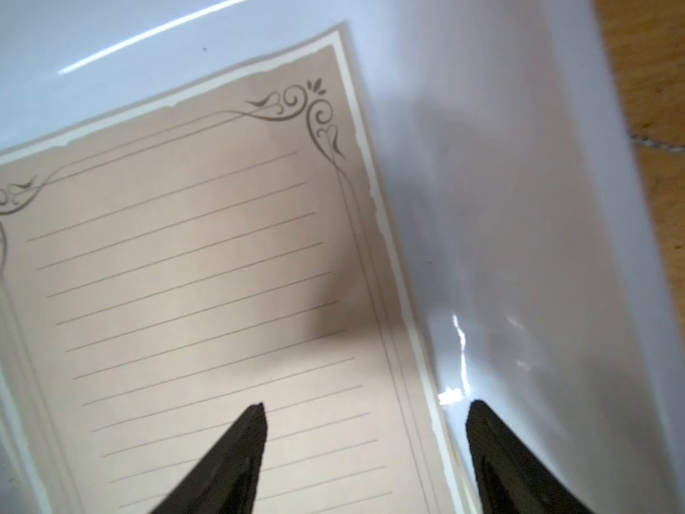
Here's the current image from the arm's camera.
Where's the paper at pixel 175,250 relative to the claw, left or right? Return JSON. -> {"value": "left"}
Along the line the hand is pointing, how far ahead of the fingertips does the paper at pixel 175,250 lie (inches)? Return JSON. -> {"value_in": 1.8}
